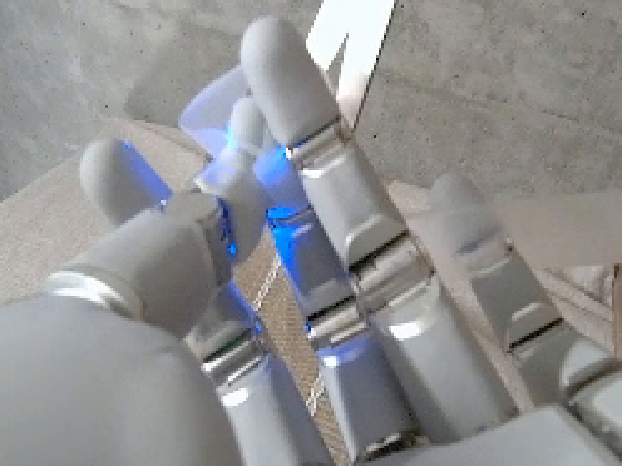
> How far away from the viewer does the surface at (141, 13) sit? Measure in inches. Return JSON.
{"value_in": 38.3}
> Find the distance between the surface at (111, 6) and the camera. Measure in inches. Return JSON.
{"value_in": 38.9}
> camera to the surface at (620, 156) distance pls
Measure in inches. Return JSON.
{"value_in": 31.2}
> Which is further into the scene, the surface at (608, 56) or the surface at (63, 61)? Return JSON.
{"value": "surface at (63, 61)"}
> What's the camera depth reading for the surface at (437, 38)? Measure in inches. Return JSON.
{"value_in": 32.2}
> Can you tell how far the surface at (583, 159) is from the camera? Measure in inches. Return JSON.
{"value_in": 32.0}
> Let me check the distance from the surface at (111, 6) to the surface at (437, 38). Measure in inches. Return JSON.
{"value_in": 21.6}
